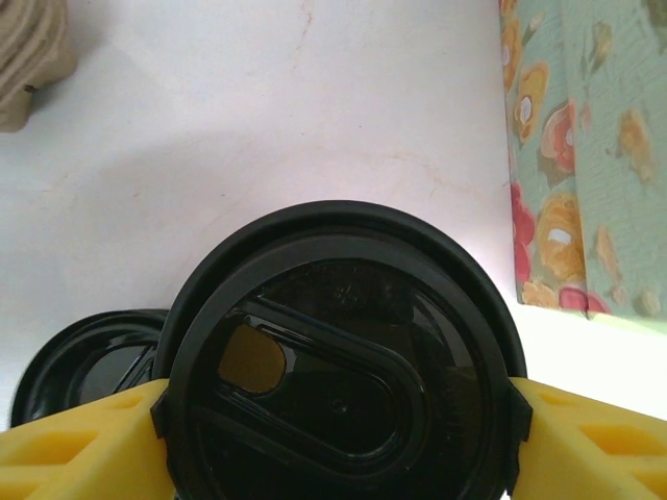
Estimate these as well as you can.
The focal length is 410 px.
Getting the TCP in line with the takeout coffee near (344,385) takes 0.001 meters to the right and 0.006 meters up.
Aligning the TCP with the flat black disc near (83,365) requires a shift to the left.
The along-axis distance from the fingertips to the flat black disc near (83,365) works out to 0.068 meters.
